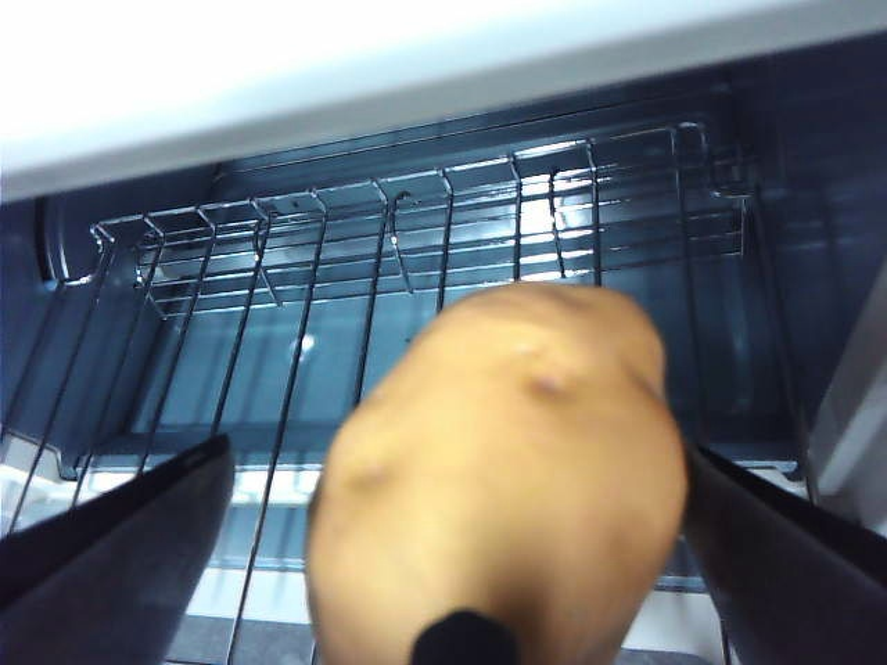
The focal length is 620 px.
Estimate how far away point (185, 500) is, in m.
0.108
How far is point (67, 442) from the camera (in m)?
0.237
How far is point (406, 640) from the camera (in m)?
0.075
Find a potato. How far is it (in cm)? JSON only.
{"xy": [499, 473], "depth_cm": 8.3}
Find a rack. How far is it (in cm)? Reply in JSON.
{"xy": [348, 277], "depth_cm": 29.2}
